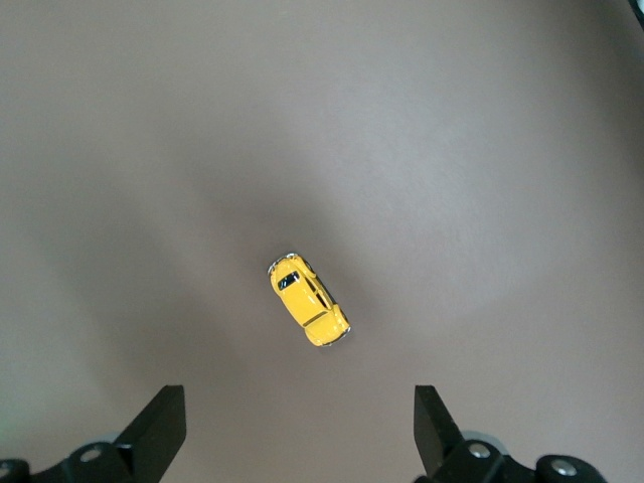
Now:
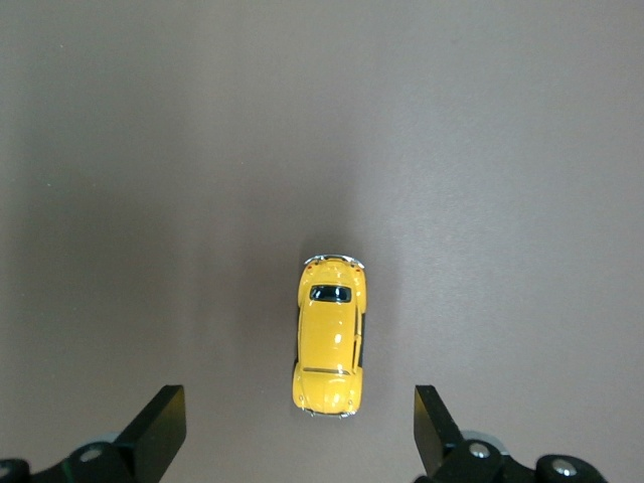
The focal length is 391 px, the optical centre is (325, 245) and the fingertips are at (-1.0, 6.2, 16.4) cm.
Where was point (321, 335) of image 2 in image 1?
[300, 303]
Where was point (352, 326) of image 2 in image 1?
[310, 288]
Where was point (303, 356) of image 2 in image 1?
[298, 319]
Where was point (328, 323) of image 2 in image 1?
[299, 295]
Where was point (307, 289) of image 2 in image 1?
[276, 285]
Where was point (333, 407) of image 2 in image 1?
[336, 334]
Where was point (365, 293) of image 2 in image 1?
[308, 267]
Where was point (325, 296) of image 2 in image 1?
[290, 281]
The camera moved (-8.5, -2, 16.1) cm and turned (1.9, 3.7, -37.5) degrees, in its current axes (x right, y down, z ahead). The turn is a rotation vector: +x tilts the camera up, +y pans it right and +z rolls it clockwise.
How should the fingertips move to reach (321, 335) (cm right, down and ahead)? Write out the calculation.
In image 1: (300, 303)
Lens distortion: small
Corrected for the turn = (300, 303) rotated by (-1.9, -3.7, 37.5) degrees = (241, 280)
Shift in x = 241 − 321 = -80 px
Pixels from centre = 241 − 325 = -84 px
Depth = (focal length × move right − pixels from centre × move ahead) / shift = (391 × (-8.5) − (-84) × 16.1) / (-80) = (-3323.5 − (-1352.4)) / (-80) = -1971.1 / (-80) = 24.6 cm
Right of the camera = (x − centre x) × depth / focal length = (321 − 325) × 24.6 / 391 = -0.3 cm
Down from the camera = (y − centre y) × depth / focal length = (335 − 245) × 24.6 / 391 = 5.7 cm
From the fingertips = (right, down, depth) − fingertips = (-0.3, 5.7, 24.6) − (-1.0, 6.2, 16.4) = (0.7, -0.5, 8.2) cm
Between the fingers? no
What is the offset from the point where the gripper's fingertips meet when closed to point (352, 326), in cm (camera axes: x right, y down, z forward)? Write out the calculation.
In image 1: (310, 288)
Lens distortion: small
Corrected for the turn = (310, 288) rotated by (-1.9, -3.7, 37.5) degrees = (259, 274)
Shift in x = 259 − 352 = -93 px
Pixels from centre = 259 − 325 = -66 px
Depth = (focal length × move right − pixels from centre × move ahead) / shift = (391 × (-8.5) − (-66) × 16.1) / (-93) = (-3323.5 − (-1062.6)) / (-93) = -2260.9 / (-93) = 24.3 cm
Right of the camera = (x − centre x) × depth / focal length = (352 − 325) × 24.3 / 391 = 1.7 cm
Down from the camera = (y − centre y) × depth / focal length = (326 − 245) × 24.3 / 391 = 5.0 cm
From the fingertips = (right, down, depth) − fingertips = (1.7, 5.0, 24.3) − (-1.0, 6.2, 16.4) = (2.7, -1.2, 7.9) cm
Between the fingers? no
